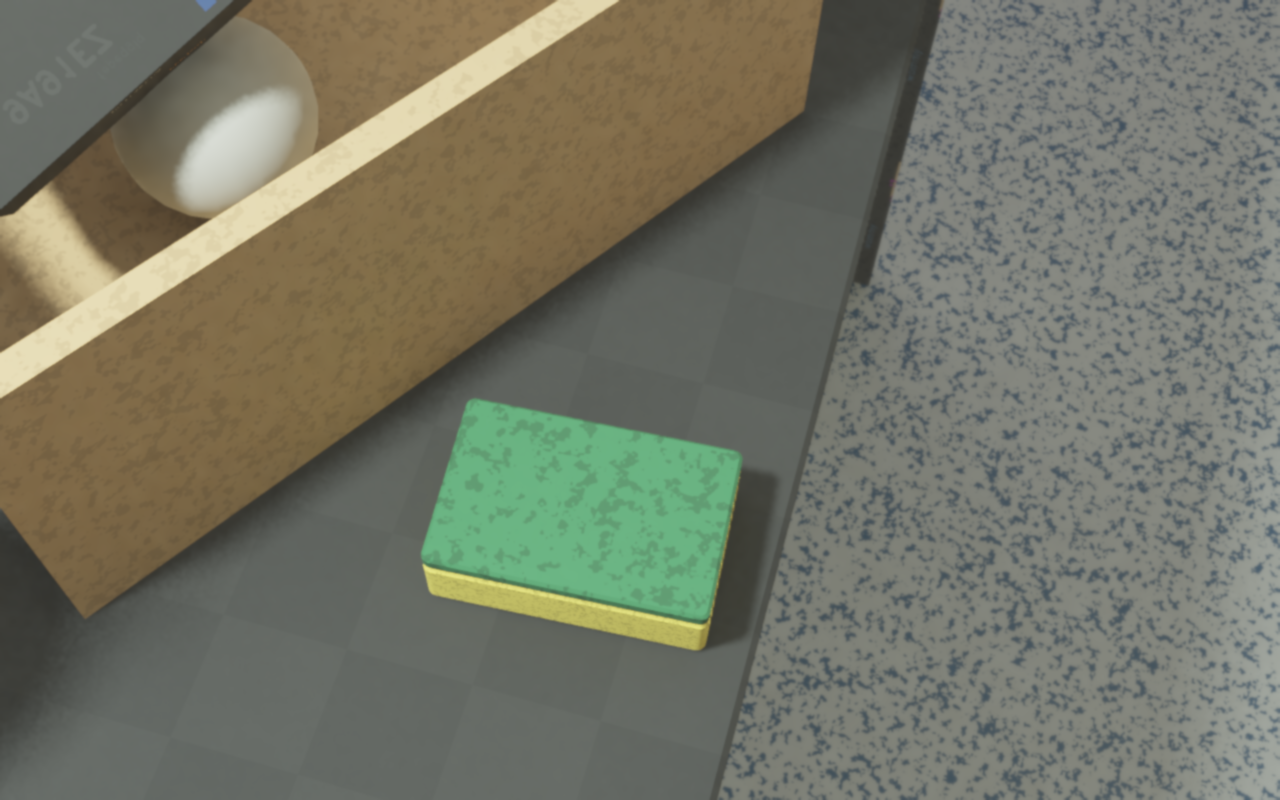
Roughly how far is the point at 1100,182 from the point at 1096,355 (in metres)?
0.211

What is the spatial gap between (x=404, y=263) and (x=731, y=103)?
0.447ft

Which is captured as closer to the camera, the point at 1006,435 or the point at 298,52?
the point at 298,52

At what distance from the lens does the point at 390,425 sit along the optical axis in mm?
525

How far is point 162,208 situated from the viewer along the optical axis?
0.560 meters

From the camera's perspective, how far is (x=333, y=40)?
59.8 centimetres

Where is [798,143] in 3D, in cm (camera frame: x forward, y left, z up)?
(58.3, -5.7, 9.2)

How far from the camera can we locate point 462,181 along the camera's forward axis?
0.465m

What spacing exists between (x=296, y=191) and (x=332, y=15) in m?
0.203

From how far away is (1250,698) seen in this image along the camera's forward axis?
143.1 centimetres

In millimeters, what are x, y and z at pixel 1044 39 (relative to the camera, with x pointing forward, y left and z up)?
(1791, -443, 395)

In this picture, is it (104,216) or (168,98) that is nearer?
(168,98)

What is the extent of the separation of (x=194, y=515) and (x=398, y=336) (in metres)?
0.082

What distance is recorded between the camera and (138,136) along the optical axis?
1.679ft

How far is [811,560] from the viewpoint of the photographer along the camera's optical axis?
4.874 ft

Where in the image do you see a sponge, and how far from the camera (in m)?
(583, 523), 0.479 m

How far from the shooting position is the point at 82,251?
0.551 meters

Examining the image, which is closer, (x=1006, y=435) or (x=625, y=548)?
(x=625, y=548)
